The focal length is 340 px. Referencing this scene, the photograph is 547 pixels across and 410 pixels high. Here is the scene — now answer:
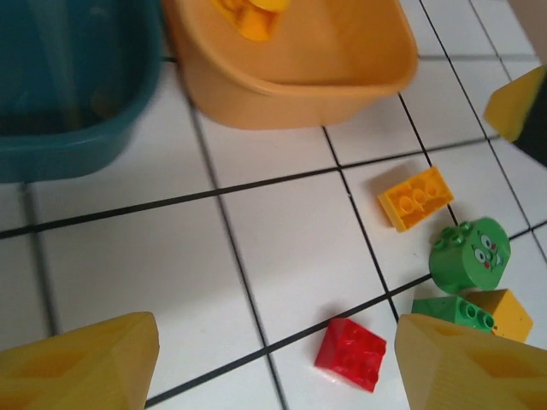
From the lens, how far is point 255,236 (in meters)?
0.216

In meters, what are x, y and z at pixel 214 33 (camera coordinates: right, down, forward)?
(-0.043, -0.128, 0.248)

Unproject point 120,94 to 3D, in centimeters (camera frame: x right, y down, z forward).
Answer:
(-9.2, -6.9, 20.5)

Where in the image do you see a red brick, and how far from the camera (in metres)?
(350, 353), 0.196 metres

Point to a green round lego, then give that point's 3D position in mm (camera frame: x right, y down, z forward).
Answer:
[470, 254], at (143, 34, 242)

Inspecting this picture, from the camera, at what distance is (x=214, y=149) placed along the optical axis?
223 millimetres

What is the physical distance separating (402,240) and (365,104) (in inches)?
4.22

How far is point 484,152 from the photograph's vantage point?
340mm

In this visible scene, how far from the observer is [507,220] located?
0.320 meters

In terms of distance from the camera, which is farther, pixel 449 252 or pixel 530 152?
pixel 449 252

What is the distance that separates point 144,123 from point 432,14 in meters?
0.358

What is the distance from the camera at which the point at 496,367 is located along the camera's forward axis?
69 mm

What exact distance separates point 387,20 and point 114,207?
229 millimetres

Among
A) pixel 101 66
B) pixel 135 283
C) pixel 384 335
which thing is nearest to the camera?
pixel 135 283

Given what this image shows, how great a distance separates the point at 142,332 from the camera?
8.4 centimetres

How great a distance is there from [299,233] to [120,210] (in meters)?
0.112

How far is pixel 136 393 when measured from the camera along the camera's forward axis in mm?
81

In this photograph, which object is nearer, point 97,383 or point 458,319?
point 97,383

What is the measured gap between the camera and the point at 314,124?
0.816 ft
